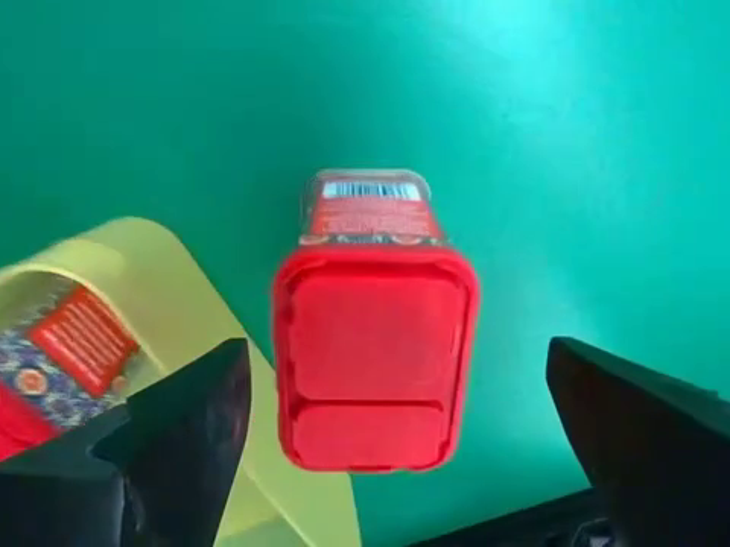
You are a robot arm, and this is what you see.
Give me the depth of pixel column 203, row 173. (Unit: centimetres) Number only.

18.5

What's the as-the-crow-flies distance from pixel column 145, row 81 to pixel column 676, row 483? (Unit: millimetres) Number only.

185

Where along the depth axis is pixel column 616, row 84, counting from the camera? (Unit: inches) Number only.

7.0

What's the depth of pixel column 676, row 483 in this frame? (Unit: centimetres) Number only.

7.1

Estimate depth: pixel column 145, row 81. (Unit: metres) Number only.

0.171

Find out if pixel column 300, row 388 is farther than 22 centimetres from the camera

Nope

